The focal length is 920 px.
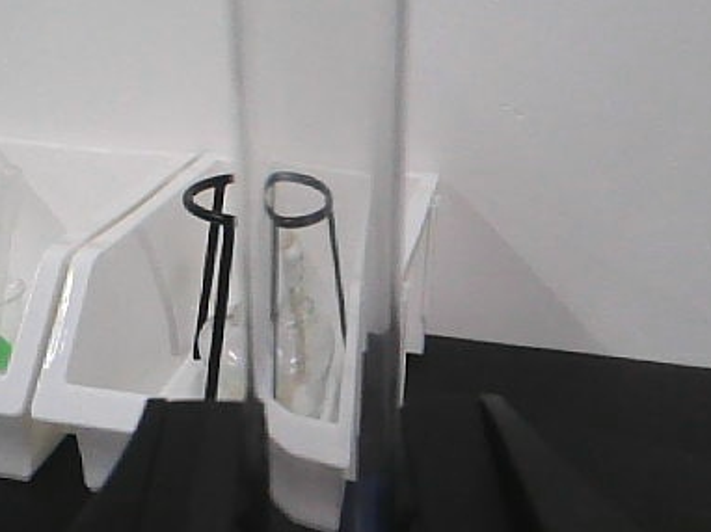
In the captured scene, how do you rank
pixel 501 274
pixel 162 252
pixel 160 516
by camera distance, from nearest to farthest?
pixel 160 516 < pixel 162 252 < pixel 501 274

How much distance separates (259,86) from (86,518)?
4.9cm

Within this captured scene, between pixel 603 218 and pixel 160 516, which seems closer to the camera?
pixel 160 516

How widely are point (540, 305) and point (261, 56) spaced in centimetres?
51.4

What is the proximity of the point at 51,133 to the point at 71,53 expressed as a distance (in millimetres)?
59

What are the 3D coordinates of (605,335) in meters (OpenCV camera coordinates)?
(0.158, 0.044, 0.594)

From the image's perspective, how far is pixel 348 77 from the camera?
0.101 meters

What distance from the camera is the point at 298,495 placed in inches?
4.08

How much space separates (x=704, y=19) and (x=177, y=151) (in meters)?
0.329

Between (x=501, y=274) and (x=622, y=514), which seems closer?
(x=622, y=514)

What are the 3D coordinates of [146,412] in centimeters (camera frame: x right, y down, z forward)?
(-2.6, 1.8, 11.2)

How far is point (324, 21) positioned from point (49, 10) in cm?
53.8

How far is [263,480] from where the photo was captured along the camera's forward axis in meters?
0.101

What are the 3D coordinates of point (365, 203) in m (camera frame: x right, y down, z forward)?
(0.001, -0.007, 0.105)

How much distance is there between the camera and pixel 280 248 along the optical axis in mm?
120

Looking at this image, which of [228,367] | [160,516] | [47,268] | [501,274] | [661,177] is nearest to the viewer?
[160,516]

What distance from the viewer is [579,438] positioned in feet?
1.678

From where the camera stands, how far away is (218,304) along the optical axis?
444 mm

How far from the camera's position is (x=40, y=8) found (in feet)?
1.909

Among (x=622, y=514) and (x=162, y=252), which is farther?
(x=162, y=252)

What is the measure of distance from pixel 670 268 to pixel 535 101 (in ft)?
0.436

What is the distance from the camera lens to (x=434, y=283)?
603 mm

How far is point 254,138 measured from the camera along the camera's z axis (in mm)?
107
